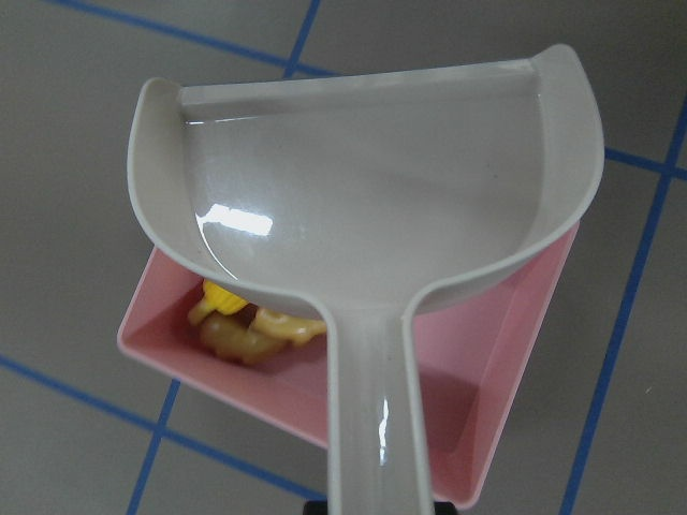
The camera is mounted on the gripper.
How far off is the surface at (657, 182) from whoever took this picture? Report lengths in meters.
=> 0.474
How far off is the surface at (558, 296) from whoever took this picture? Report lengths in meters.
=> 0.476
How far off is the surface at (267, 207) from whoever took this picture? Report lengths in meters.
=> 0.250
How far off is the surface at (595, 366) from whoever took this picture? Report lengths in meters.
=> 0.464
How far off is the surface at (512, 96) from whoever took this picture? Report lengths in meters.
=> 0.253
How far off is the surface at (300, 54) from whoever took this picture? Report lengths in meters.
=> 0.541
